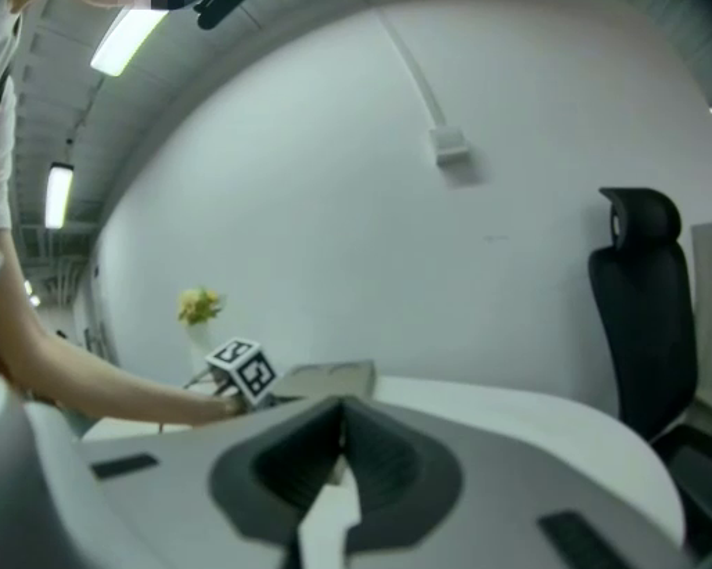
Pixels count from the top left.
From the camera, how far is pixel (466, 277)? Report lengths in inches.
19.9 in
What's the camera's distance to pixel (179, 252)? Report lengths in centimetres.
84.9 cm
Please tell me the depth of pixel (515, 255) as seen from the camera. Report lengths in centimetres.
46.6 cm
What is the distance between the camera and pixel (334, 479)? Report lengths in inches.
8.2 in
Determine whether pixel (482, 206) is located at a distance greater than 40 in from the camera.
nope
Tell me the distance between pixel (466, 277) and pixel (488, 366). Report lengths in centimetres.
24.7 cm
